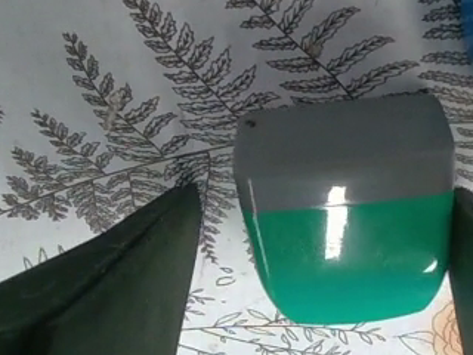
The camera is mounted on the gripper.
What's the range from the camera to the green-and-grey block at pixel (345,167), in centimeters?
12.2 cm

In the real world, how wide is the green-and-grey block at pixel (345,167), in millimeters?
41 mm

